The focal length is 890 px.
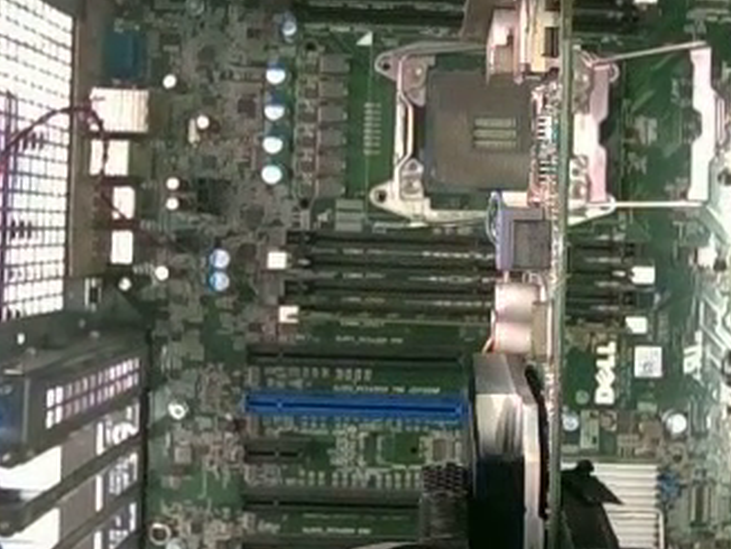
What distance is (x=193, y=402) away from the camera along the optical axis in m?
0.388

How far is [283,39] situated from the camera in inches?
14.73

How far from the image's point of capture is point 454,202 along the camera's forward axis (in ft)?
1.212

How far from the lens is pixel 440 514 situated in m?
0.134

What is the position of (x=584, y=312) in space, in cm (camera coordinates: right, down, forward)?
(9.2, 1.6, 36.4)

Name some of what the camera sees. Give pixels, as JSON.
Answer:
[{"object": "gpu", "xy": [530, 330]}]

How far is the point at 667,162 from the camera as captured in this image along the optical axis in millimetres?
360

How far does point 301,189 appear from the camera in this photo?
0.377m

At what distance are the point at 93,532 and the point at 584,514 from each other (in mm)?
258

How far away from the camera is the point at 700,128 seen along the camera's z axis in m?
0.309

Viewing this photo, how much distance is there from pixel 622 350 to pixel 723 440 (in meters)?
0.058

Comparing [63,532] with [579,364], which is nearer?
[63,532]

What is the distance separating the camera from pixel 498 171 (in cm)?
36.6

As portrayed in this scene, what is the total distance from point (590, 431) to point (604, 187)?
10.4 centimetres

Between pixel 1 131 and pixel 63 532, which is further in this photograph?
pixel 63 532

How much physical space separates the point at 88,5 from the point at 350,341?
17.0cm

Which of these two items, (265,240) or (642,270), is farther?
(265,240)

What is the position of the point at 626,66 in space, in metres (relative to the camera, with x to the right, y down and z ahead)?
(0.110, -0.088, 0.357)
